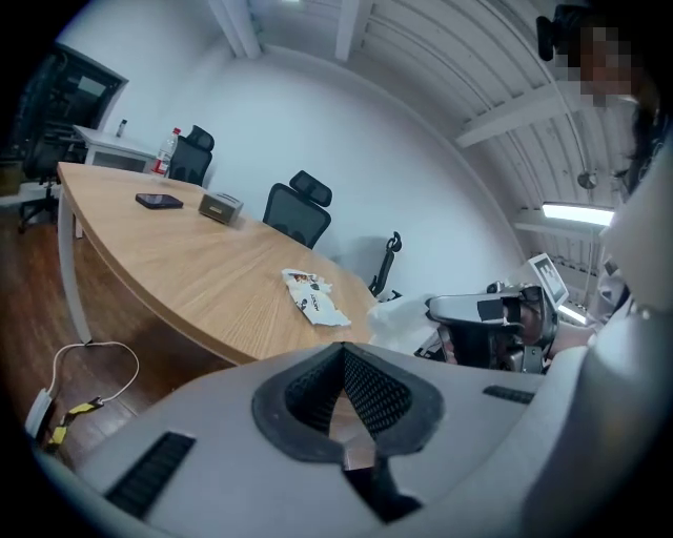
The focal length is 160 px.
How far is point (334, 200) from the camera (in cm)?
160.6
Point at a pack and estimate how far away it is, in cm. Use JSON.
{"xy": [312, 296], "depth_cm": 31.0}
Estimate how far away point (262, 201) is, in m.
1.519
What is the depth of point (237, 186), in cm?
143.6
